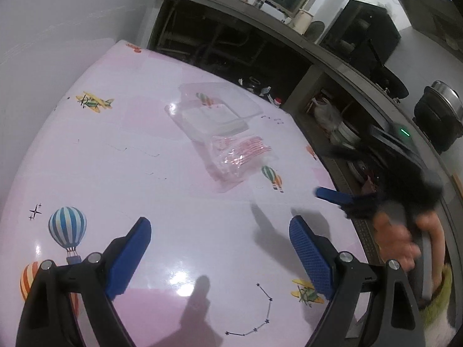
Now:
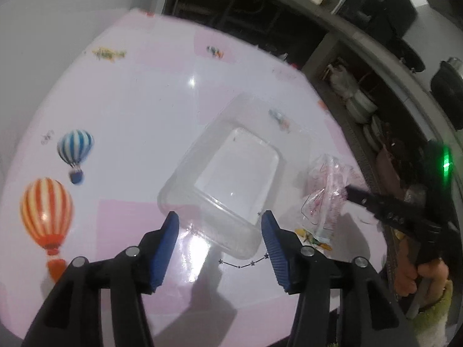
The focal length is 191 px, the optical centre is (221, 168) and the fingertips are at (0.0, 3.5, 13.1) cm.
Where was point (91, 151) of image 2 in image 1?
[85, 234]
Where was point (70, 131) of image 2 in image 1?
[59, 208]
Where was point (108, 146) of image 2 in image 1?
[99, 227]
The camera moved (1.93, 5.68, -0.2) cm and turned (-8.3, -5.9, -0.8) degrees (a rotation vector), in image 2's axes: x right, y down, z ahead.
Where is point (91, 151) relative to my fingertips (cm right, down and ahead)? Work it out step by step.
Match in image 1: (85, 234)
Lens distortion: too large to triangulate
Estimated depth ≈ 16.2 cm
Right of the camera ≈ -13.2 cm
Down from the camera ≈ -1.7 cm
From the fingertips = (right, down, depth) - fingertips = (-13.2, -1.7, 16.2) - (0.0, 3.5, 13.1) = (-13.2, -5.2, 3.1) cm
Between the fingers? no
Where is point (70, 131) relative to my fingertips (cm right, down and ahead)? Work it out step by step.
Match in image 1: (59, 208)
Lens distortion: too large to triangulate
Estimated depth ≈ 16.1 cm
Right of the camera ≈ -16.9 cm
Down from the camera ≈ -4.2 cm
From the fingertips = (right, down, depth) - fingertips = (-16.9, -4.2, 16.1) - (0.0, 3.5, 13.1) = (-16.9, -7.7, 3.0) cm
Between the fingers? no
